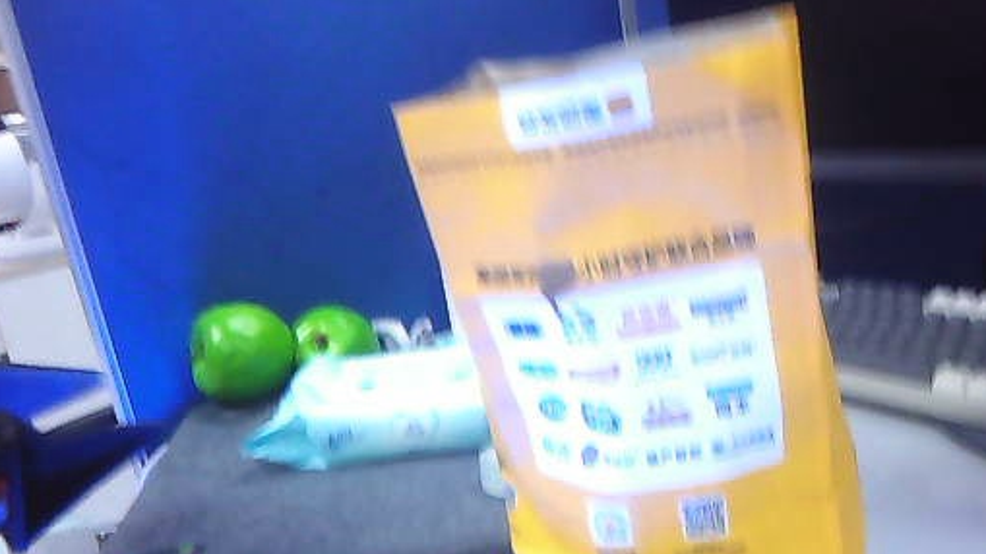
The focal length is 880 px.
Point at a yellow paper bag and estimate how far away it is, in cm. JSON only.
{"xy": [615, 198], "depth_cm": 32.2}
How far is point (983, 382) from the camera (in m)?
0.59
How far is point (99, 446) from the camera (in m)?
0.44
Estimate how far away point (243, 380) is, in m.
0.72
